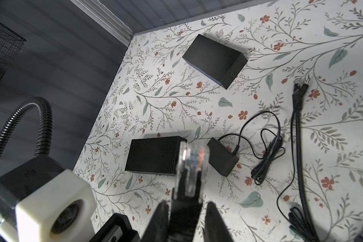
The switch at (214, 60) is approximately three inches in width.
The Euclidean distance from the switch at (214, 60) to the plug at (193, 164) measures thirteen inches.
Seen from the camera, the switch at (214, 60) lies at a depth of fifteen inches.
